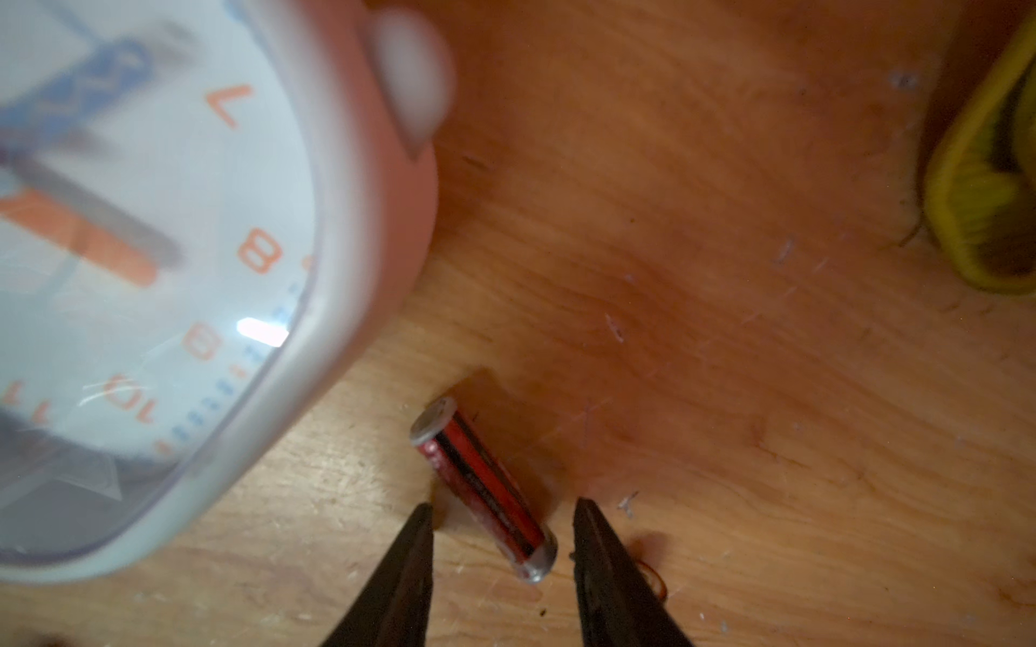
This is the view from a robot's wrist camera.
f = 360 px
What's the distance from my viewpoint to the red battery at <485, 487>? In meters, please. It's roughly 0.087 meters from the lens.
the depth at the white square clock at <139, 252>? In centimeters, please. The white square clock at <139, 252> sits about 4.7 centimeters away.
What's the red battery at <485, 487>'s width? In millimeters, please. Maybe 12 millimeters.
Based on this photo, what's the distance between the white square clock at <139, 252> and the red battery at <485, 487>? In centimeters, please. I'd say 7.4 centimeters.
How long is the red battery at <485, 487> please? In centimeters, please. Somewhere around 5.1 centimeters.
